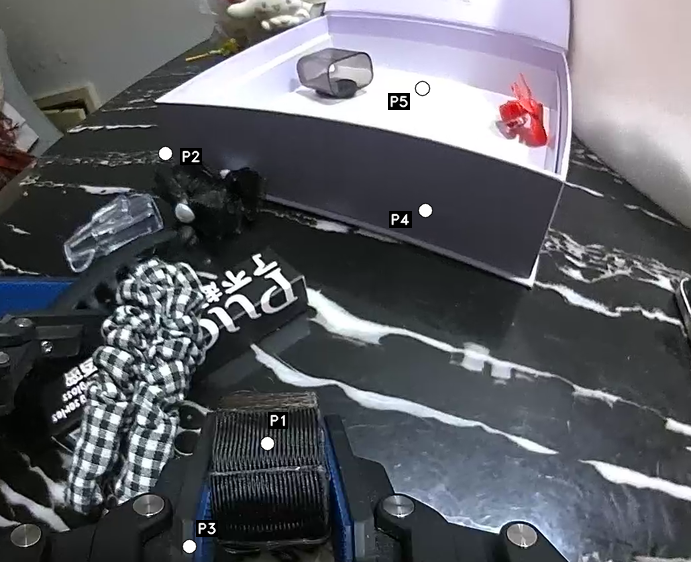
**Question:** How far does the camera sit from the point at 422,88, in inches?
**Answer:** 12.8 in

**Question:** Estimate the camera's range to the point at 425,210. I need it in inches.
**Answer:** 7.3 in

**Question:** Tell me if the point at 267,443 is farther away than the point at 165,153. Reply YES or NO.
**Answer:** NO

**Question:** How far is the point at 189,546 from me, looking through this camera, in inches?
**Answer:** 2.4 in

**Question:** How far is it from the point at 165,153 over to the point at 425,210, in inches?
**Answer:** 8.2 in

